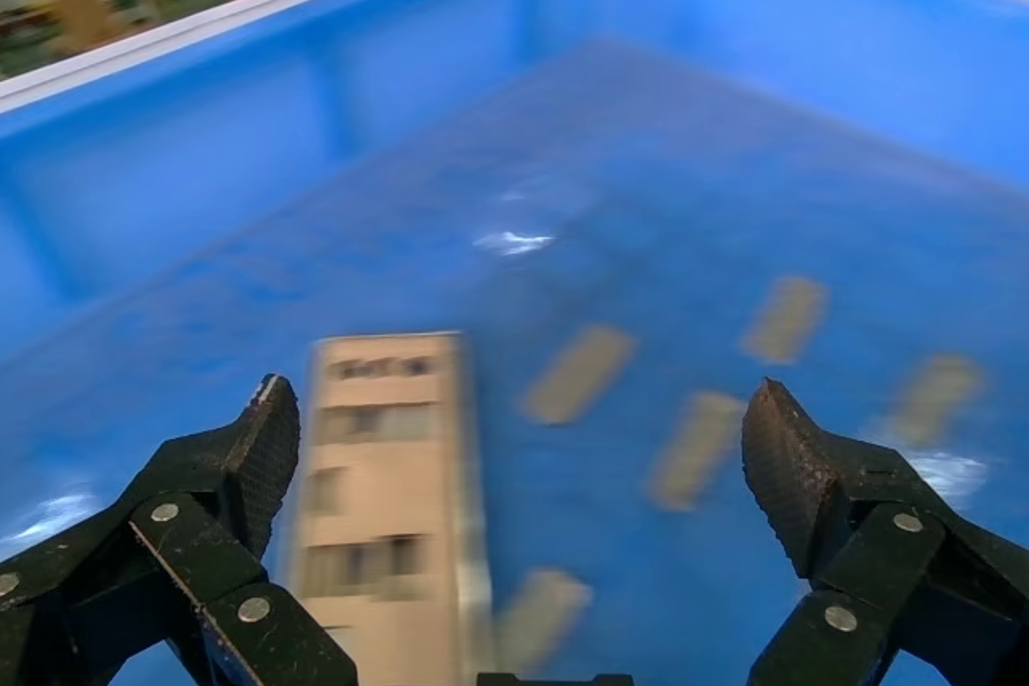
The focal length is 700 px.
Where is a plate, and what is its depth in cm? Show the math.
Pixel: (385, 483)
Endpoints: (295, 515), (477, 507)
Size in the image = √((477 − 295)² + (515 − 507)²) = 182 px
True size ≈ 4.8 cm
Depth = focal length × true size / size in the image = 700 × 4.8 / 182 = 18.5 cm
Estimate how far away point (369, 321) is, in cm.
24.2
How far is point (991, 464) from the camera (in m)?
0.198
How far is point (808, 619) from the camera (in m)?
0.083
